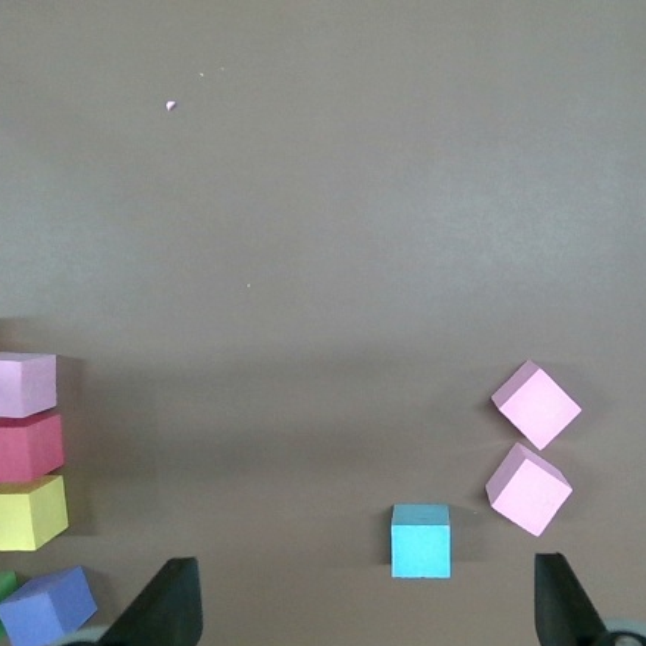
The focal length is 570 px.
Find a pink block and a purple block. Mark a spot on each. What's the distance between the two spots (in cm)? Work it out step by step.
Pink block: pixel (531, 400), depth ≈ 57.0 cm
Purple block: pixel (12, 386), depth ≈ 57.7 cm
Offset across the image ≈ 52.9 cm
Depth offset = 57.7 - 57.0 = 0.7 cm
Distance = sqrt(offset across the image^2 + depth offset^2) = sqrt(52.9^2 + 0.7^2) = 52.9 cm
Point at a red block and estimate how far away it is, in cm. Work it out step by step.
Pixel: (12, 449)
Edge pixels: (14, 419), (23, 482)
Size in pixels = sqrt((23 - 14)^2 + (482 - 419)^2) = 64 px
True size ≈ 6.6 cm
Depth = focal length * true size / size in pixels = 570 * 6.6 / 64 = 58.8 cm
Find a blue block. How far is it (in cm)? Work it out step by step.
Pixel: (421, 533)
Edge pixels: (421, 505), (421, 577)
Size in pixels = 577 - 505 = 72 px
True size ≈ 7.5 cm
Depth = focal length * true size / size in pixels = 570 * 7.5 / 72 = 59.4 cm
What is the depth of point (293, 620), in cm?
66.8
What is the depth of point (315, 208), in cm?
60.7
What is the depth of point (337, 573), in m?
0.659
